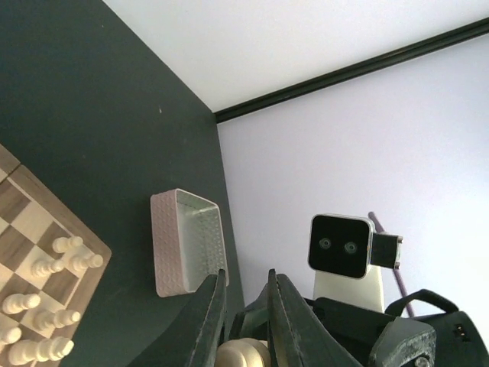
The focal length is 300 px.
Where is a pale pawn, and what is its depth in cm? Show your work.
Location: (43, 267)
Edge pixels: (31, 268), (63, 268)
Apparent size = 63 - 31 = 32 px
True size ≈ 3.0 cm
Distance from the camera = focal length * true size / apparent size = 300 * 3.0 / 32 = 28.1 cm
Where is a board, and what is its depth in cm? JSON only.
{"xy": [34, 218], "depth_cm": 28.6}
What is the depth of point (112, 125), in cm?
46.7
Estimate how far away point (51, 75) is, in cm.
38.0
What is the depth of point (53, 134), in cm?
36.0
